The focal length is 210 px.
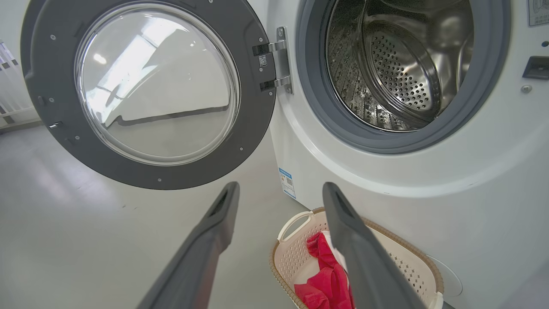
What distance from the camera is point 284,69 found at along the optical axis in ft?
1.560

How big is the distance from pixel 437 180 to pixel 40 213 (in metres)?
1.545

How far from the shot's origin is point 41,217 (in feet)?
3.097

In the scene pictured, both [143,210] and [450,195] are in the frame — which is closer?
[450,195]

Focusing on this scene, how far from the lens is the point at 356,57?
58.0 centimetres

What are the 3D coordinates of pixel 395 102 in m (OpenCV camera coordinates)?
(0.366, -0.151, 0.627)

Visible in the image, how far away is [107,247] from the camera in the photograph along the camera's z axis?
72.3 centimetres

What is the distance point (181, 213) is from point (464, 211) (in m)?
0.821

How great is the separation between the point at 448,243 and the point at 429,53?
474mm

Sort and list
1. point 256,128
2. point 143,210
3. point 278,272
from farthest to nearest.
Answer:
point 143,210 > point 256,128 > point 278,272

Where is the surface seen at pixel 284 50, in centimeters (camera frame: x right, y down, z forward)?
(2.5, -22.2, 45.5)

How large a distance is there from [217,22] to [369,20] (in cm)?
43.2

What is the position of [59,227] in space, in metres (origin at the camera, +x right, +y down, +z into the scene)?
(-0.910, 0.316, 0.865)

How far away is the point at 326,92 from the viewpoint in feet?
1.573

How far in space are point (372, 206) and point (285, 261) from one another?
0.224 m

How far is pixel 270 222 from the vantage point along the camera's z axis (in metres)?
0.681

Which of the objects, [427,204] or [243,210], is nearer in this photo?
[427,204]

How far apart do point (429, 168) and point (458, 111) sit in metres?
0.100

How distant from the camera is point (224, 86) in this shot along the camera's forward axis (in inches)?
16.59

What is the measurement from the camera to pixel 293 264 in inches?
19.58

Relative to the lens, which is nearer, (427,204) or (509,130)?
(509,130)

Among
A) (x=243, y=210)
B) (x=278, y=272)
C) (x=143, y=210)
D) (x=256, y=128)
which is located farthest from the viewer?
(x=143, y=210)

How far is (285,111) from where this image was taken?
536 mm
